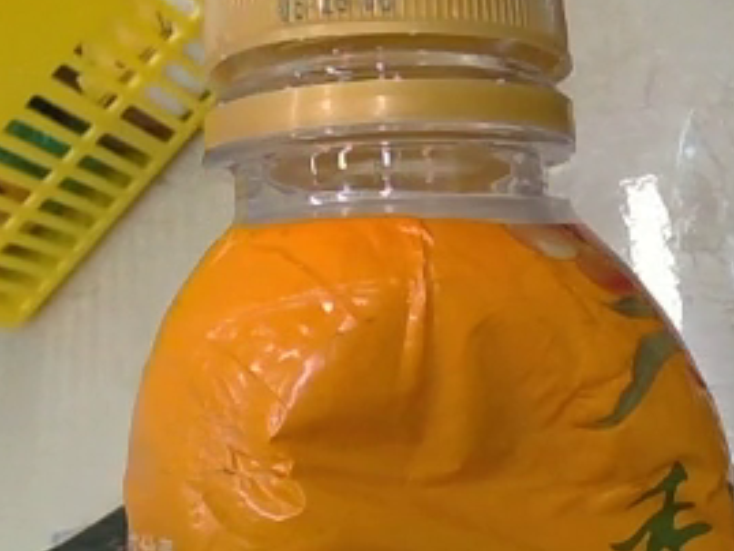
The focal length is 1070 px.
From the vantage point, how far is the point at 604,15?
0.515 metres

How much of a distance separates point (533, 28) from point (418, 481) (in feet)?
0.154

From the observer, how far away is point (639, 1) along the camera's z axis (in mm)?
508

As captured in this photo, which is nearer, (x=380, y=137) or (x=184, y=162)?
(x=380, y=137)

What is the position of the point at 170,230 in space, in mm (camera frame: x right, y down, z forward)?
(-102, -23, 591)

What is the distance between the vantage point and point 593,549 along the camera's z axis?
0.315 feet

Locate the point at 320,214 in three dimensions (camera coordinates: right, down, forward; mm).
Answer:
(-4, -6, 102)

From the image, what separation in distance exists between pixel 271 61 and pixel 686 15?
43.5cm

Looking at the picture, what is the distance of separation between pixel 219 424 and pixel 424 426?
0.017 m

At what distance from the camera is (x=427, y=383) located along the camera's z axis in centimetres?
9.4

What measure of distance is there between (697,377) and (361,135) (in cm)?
4.3

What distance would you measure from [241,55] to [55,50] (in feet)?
1.359

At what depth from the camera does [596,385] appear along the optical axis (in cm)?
9.9

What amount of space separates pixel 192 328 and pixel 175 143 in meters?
0.497

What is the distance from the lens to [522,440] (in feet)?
0.315

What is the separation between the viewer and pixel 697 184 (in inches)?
18.39

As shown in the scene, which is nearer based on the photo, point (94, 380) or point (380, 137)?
point (380, 137)

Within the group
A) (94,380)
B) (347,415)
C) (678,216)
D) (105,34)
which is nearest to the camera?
(347,415)

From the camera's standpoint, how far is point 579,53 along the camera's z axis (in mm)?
514

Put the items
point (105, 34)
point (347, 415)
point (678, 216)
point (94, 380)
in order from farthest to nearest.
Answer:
point (94, 380), point (105, 34), point (678, 216), point (347, 415)

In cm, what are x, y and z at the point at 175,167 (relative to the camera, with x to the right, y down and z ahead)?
(-10.1, -5.8, 60.2)

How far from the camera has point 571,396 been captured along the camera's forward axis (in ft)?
0.321

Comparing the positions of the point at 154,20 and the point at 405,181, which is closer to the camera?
the point at 405,181
